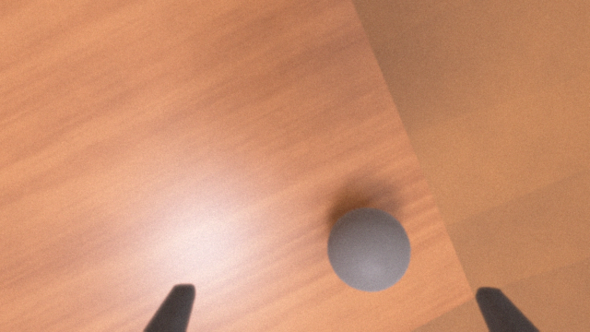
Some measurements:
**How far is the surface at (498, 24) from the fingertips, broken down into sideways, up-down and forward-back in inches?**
For the tool tip to get to the surface at (498, 24), move it 3.5 inches to the right, 1.9 inches up and 5.0 inches forward.

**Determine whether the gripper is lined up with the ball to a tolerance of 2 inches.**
Yes.

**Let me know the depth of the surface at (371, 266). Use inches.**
The camera sees the surface at (371, 266) at a depth of 6.1 inches.

